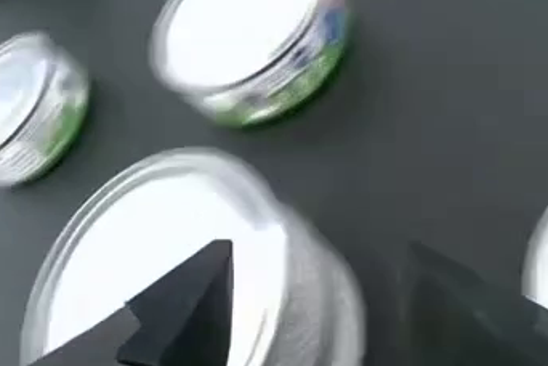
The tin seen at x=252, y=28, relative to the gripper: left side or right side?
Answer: left
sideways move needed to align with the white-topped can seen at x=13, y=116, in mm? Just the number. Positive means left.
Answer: 146
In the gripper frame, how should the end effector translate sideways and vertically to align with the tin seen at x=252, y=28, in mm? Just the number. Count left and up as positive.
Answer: [19, 41]
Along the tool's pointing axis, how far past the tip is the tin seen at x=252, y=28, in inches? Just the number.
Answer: 4.9
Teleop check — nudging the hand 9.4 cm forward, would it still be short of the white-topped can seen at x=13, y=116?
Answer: Yes
